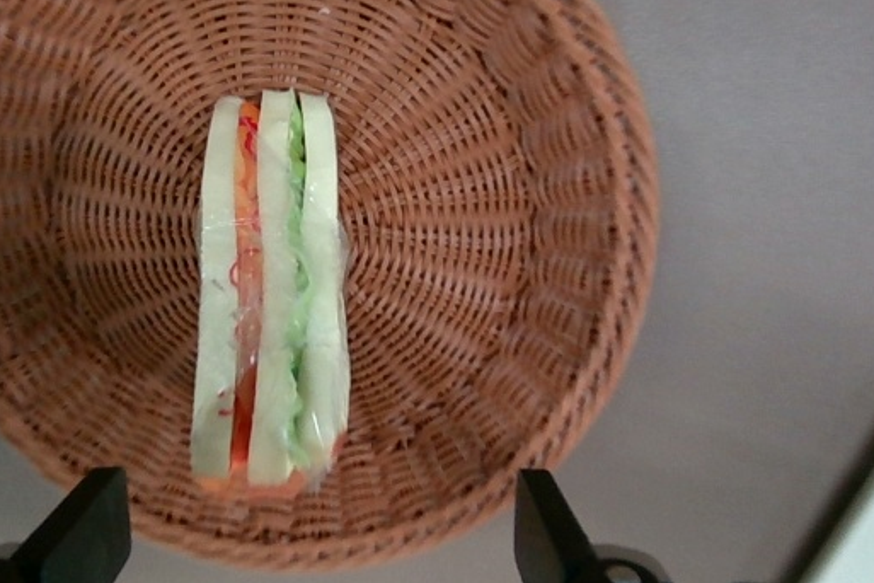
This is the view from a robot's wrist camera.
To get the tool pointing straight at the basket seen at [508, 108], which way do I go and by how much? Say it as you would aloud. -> Right seven centimetres and up ten centimetres.
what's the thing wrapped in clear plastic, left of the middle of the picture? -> it's a sandwich with white bread and red and green fillings.
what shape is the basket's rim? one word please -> round
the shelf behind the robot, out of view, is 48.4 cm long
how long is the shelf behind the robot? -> 48.4 cm
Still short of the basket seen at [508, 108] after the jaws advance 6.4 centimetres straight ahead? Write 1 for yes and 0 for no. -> 1
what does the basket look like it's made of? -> woven brown wicker
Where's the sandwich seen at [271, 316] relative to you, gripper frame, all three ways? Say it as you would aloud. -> Left two centimetres, up three centimetres and forward six centimetres.
